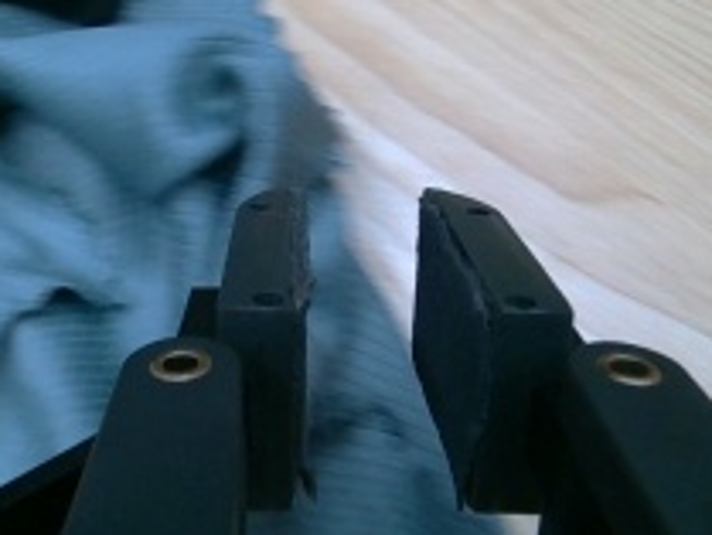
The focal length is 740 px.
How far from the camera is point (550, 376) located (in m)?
0.076

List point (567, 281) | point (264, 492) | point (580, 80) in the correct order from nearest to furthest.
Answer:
point (264, 492), point (567, 281), point (580, 80)

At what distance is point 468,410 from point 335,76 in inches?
5.00

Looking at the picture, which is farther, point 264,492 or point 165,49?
point 165,49

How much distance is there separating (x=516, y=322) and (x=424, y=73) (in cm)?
12.6

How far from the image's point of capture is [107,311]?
0.150 m

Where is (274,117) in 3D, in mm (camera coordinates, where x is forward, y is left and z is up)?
(144, 16, 30)

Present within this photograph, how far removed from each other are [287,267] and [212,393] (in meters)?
0.019

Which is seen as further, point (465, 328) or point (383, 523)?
point (383, 523)

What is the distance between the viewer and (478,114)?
7.09 inches

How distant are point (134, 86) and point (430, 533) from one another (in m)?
0.108

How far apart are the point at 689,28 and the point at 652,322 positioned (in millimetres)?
85

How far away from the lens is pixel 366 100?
183mm

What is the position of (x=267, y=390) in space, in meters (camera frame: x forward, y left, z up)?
(0.075, 0.009, -0.012)

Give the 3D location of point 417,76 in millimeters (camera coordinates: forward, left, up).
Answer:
(187, -15, 48)

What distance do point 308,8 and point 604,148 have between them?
8.7 cm

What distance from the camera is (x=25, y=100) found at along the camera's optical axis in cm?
16.4

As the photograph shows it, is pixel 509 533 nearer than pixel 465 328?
No

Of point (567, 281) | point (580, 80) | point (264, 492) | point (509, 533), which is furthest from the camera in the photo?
point (580, 80)

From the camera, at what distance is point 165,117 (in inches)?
6.16

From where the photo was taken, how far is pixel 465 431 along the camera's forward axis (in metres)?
0.081

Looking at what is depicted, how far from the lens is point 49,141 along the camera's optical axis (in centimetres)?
16.9

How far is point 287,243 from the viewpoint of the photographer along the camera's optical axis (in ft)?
0.278
